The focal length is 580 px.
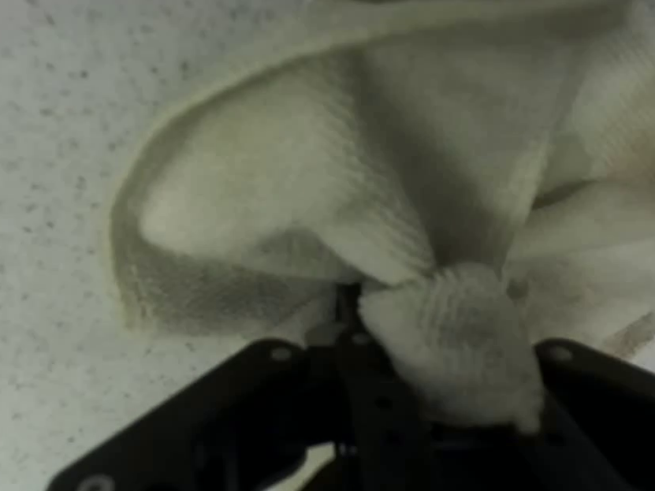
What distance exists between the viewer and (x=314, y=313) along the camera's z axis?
0.160 metres

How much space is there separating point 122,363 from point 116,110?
8.1cm

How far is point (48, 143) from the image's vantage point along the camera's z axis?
0.404 ft

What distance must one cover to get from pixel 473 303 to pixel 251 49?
6.8 cm

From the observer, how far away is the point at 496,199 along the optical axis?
142 millimetres

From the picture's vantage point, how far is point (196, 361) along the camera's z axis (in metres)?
0.178

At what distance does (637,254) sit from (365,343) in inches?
4.08

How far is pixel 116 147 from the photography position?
129 millimetres

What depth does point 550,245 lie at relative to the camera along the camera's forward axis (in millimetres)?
160

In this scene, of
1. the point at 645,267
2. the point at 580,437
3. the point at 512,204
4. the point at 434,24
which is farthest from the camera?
the point at 645,267

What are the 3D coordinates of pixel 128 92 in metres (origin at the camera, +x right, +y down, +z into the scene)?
(-0.044, -0.033, 0.122)

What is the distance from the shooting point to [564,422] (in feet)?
0.319

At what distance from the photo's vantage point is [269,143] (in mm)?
122

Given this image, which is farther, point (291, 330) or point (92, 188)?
point (291, 330)

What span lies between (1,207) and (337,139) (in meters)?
0.080

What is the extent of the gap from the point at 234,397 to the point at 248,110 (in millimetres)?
58

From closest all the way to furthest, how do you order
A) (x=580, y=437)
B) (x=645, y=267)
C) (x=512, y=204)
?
(x=580, y=437) → (x=512, y=204) → (x=645, y=267)

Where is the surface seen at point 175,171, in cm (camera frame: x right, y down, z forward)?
(-3.4, -1.7, 12.7)

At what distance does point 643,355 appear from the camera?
0.253 m

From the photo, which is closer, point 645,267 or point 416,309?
point 416,309

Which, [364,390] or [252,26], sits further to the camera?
[252,26]

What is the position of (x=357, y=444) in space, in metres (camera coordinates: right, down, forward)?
(0.004, 0.030, 0.089)
